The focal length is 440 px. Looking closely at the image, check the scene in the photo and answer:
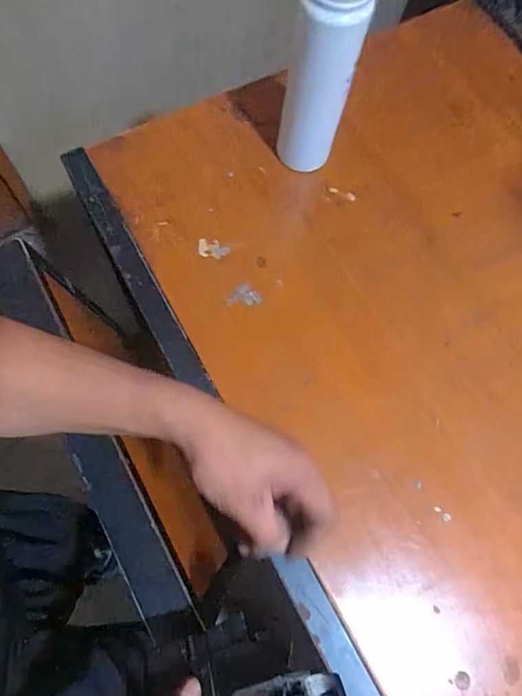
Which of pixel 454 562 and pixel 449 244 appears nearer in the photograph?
pixel 454 562

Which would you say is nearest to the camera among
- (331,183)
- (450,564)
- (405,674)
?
(405,674)

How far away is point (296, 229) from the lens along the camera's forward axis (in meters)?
0.652

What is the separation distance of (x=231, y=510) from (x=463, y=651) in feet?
1.266

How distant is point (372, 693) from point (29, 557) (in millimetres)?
404

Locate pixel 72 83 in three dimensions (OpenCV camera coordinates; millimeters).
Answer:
(-395, -546, 936)

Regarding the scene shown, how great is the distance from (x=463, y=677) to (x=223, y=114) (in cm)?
84.0

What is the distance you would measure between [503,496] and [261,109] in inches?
26.33

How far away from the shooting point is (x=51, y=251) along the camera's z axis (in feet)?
2.097

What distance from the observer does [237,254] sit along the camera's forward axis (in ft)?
2.053

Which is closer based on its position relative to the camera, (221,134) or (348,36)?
(348,36)

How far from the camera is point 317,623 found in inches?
18.64

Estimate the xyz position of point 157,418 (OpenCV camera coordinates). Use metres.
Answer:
(-0.071, 0.048, 0.291)

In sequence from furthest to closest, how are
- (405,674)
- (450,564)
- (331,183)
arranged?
(331,183) → (450,564) → (405,674)

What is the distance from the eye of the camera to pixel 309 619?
0.474 meters

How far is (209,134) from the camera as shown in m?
0.717

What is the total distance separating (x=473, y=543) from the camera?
52.4 cm

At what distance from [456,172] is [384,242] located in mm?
130

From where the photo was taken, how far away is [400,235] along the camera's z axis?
2.160 ft

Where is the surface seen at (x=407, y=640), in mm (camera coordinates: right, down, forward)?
(161, 324, 474)

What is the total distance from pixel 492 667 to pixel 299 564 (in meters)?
0.233

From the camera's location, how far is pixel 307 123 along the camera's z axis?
65.5 cm

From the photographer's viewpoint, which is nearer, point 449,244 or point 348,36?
point 348,36
